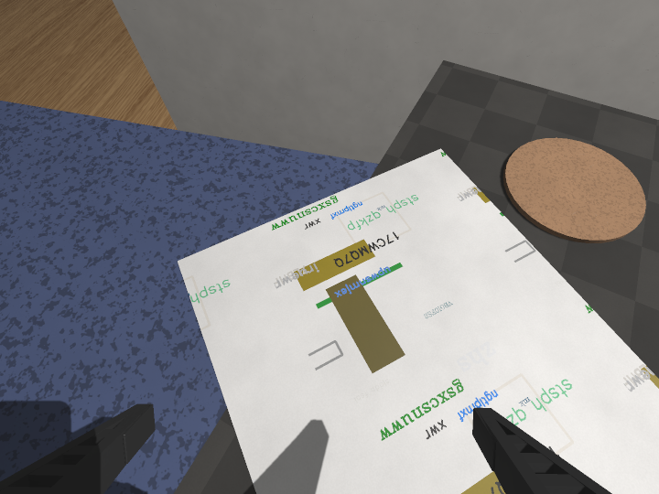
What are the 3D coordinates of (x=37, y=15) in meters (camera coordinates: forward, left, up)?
(1.715, 1.426, 1.131)

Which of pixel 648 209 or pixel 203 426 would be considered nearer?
pixel 203 426

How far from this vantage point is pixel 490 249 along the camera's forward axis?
229 mm

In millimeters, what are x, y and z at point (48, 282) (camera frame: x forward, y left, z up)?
(225, 180, -23)

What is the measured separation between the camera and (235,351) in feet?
0.655

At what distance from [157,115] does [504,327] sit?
4.789 feet

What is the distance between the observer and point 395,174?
10.33 inches

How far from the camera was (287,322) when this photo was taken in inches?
8.17

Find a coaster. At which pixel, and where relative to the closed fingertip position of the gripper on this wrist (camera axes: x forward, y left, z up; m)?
(574,190), offset (0.137, -0.177, 0.093)

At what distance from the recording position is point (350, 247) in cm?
23.2

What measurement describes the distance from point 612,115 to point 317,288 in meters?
0.284

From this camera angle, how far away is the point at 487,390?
18.7 centimetres

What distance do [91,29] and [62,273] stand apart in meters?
1.981

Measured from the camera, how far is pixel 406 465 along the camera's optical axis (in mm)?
171

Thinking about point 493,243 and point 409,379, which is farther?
point 493,243

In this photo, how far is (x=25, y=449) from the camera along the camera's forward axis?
0.584 ft

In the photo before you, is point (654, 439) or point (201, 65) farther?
point (201, 65)

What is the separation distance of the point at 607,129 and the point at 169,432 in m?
0.372
